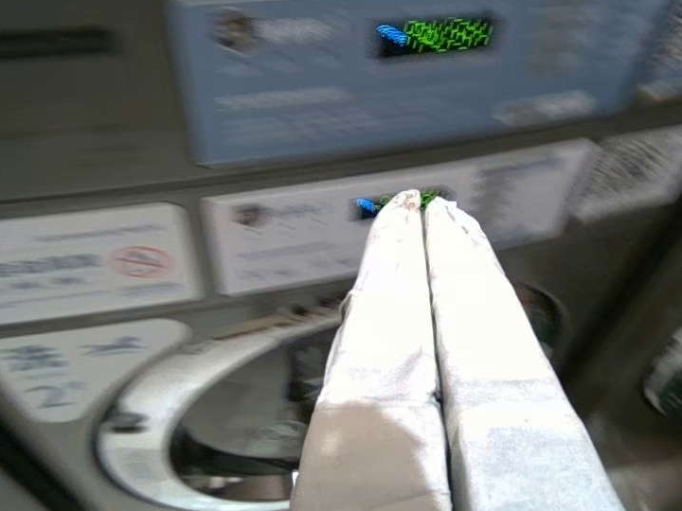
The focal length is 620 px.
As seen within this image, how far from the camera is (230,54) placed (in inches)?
12.20

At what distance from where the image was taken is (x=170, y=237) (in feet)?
1.336

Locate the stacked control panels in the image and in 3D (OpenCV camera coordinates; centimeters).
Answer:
[422, 54], at (4.5, -11.0, 33.8)

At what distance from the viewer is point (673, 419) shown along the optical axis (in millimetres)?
1015

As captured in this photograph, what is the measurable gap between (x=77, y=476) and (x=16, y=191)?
46.7cm

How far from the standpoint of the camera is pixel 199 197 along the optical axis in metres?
0.384

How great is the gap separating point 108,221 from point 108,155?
2.18 inches

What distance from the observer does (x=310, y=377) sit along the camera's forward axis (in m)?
0.668

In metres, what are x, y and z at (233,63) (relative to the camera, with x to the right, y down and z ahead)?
(-0.053, -0.096, 0.314)

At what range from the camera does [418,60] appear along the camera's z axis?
1.117ft

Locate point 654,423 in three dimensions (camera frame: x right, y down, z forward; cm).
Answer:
(52.8, 28.3, 101.9)

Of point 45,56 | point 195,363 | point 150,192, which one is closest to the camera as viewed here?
point 45,56

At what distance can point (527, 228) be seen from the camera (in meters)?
0.512

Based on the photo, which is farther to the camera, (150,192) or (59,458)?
(59,458)

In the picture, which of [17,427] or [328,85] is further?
[17,427]

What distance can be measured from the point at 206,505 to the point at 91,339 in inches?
16.79

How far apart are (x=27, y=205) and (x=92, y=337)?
14.9 cm

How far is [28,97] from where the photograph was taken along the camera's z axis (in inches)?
12.01
